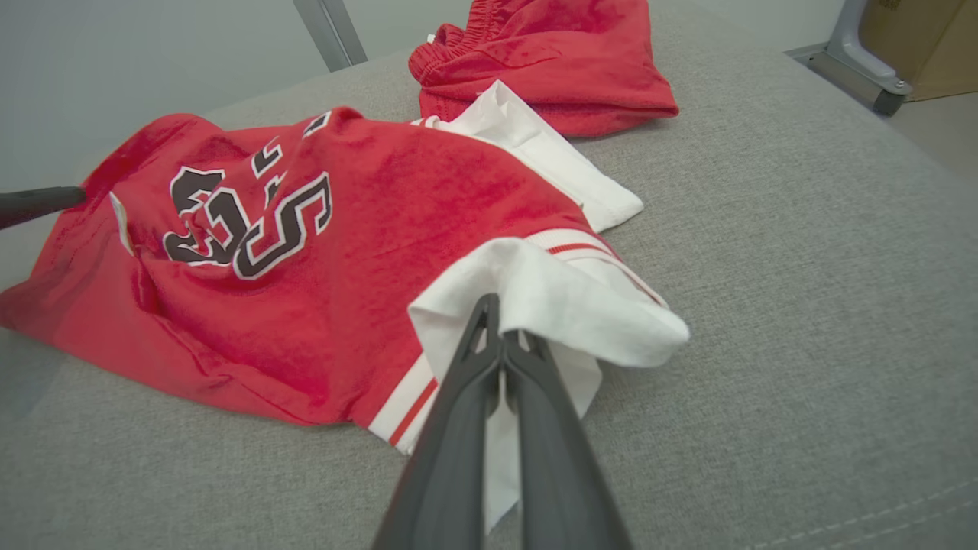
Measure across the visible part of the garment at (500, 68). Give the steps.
Physical span ≈ 14.2 cm
Edges: (409, 68), (655, 68)
Apparent span = 655 - 409 = 246 px
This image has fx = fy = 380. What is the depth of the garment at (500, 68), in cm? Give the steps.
Depth = focal length * physical span / apparent span = 380 * 14.2 / 246 = 21.9 cm
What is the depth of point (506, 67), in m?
0.228
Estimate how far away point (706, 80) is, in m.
0.235
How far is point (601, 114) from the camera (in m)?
0.205
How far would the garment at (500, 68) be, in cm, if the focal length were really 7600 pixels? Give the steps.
Depth = focal length * physical span / apparent span = 7600 * 14.2 / 246 = 438.7 cm
